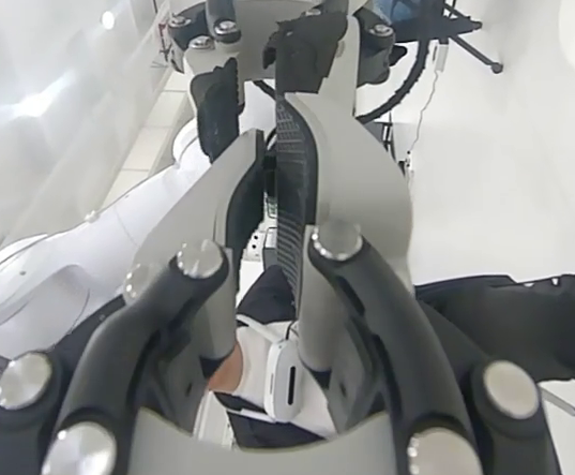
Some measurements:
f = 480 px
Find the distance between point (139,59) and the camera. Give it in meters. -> 5.834 m or so.
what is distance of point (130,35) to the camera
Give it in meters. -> I'd say 5.570 m.
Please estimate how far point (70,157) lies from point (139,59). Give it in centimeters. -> About 175.4 cm apart.
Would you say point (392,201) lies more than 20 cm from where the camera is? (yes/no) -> no
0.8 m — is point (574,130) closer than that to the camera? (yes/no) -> no
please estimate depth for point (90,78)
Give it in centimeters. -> Maybe 501.8 cm.
